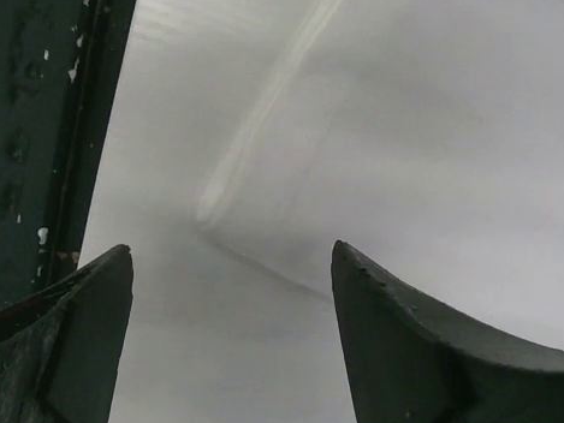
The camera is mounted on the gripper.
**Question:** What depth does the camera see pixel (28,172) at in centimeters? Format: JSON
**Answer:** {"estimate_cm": 14.4}

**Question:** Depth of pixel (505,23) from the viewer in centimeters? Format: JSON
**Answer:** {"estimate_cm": 16.4}

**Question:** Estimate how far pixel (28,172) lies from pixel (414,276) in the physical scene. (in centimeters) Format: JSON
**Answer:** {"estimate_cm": 14.4}

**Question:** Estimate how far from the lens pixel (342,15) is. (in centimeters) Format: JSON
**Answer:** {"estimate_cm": 15.3}

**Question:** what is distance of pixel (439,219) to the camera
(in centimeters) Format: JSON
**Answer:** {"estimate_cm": 18.2}

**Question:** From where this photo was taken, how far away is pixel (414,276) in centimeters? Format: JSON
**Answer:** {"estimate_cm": 18.7}

